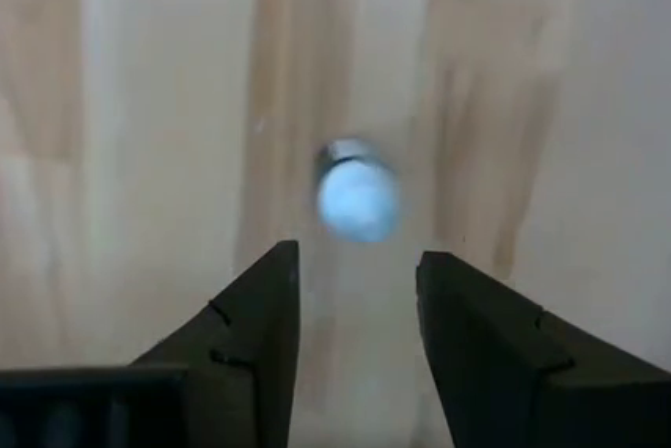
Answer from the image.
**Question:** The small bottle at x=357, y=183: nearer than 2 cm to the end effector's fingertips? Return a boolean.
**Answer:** False

